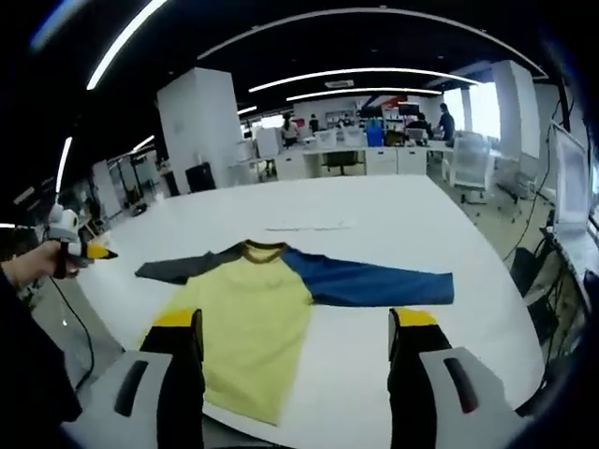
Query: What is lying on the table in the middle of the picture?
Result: It is a long-sleeved shirt with a yellow body, one blue sleeve and one dark grey sleeve.
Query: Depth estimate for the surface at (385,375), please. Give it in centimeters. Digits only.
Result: 20.5
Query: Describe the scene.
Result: A multicoloured long-sleeved shirt is spread out on a large white table in an office-like room. Gripper jaws with yellow tips show at the bottom, and a hand holds a device at the left. Desks, chairs and a few people are in the background under bright strip lights.
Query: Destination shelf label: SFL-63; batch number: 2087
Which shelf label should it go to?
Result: SFL-63
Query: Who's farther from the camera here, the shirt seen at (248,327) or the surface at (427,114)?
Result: surface at (427,114)
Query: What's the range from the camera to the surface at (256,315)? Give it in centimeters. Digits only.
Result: 35.7
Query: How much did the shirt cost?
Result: The photo can't show its price.
